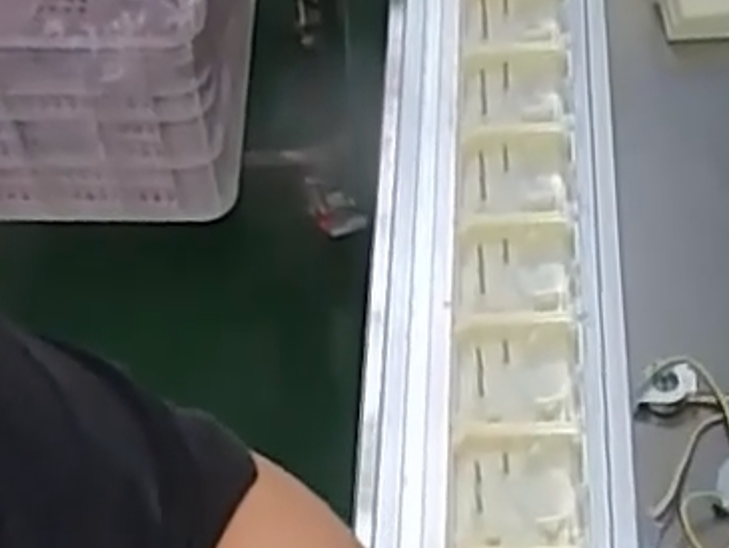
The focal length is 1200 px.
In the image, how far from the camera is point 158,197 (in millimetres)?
1510

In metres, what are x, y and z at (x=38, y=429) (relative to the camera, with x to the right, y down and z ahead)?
(-0.079, 0.038, 0.291)

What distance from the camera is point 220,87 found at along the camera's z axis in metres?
1.435

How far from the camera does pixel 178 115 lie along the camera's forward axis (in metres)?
1.399

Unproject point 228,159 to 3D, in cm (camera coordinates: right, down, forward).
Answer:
(-16.6, -14.1, 148.1)

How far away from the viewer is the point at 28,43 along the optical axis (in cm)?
127.2

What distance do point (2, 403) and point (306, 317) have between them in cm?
140.5

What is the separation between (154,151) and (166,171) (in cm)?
3.6

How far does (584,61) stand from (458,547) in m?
0.264

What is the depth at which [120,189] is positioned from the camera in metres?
1.511

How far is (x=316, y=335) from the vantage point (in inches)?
66.83

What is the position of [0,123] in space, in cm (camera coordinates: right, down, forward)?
(-41.7, -17.3, 139.3)

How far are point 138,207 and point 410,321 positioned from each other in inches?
42.12

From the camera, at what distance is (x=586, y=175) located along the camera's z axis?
21.58 inches

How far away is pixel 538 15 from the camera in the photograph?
59.0 cm

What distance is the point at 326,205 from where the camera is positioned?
5.353ft
